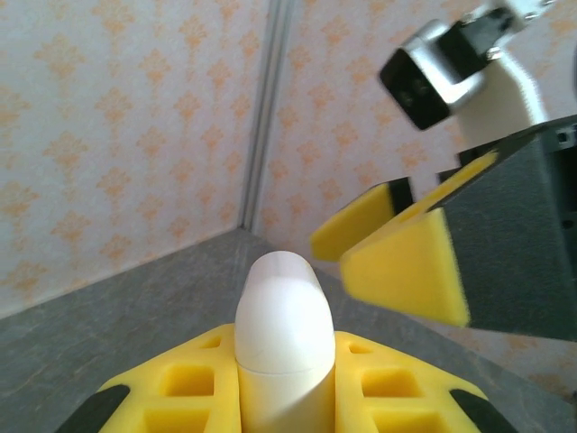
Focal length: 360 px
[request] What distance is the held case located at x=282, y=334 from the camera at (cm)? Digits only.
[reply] 6.9
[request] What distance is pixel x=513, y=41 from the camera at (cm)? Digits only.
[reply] 52.8
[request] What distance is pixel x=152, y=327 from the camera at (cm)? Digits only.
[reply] 52.8
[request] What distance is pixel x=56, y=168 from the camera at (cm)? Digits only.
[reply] 50.3
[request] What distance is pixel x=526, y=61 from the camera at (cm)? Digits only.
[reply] 52.5
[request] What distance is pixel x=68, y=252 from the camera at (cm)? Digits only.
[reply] 56.5
